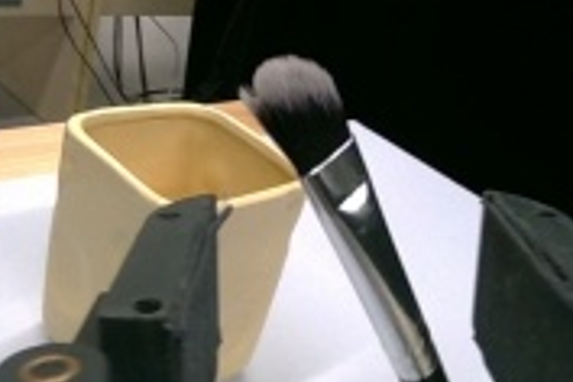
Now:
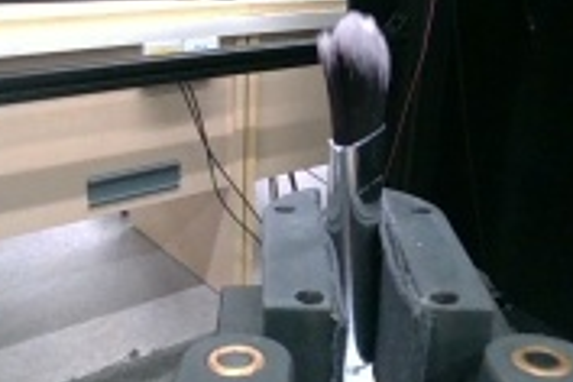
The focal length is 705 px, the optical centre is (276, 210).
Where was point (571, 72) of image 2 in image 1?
out of view
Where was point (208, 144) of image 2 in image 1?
out of view
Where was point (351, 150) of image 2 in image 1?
moved
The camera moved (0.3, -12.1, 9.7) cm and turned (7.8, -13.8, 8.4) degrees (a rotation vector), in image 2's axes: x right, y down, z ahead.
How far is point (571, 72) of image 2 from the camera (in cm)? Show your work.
Match in image 1: out of view, so can't triangulate
Depth by eye ≈ 129.3 cm
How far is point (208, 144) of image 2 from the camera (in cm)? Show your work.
Match in image 1: out of view, so can't triangulate
Depth by eye ≈ 154.9 cm
